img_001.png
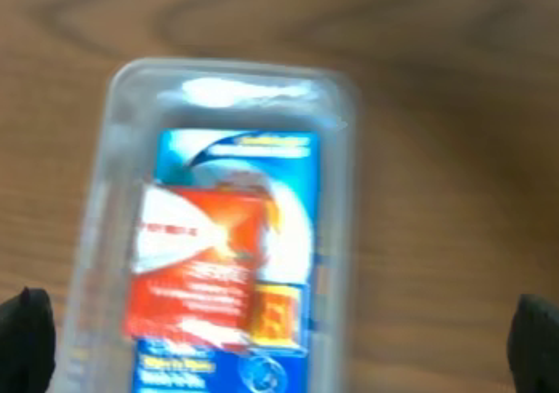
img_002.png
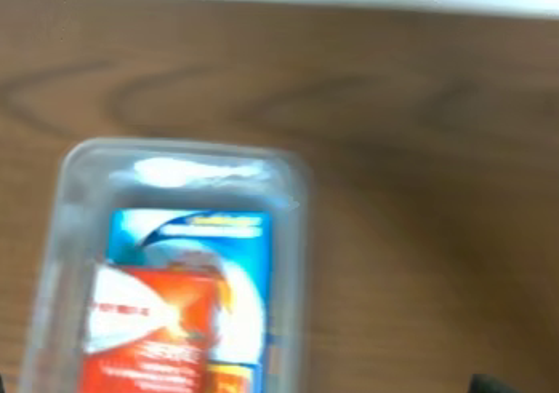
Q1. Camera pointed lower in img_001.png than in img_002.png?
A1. yes

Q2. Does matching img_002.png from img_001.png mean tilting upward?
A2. yes

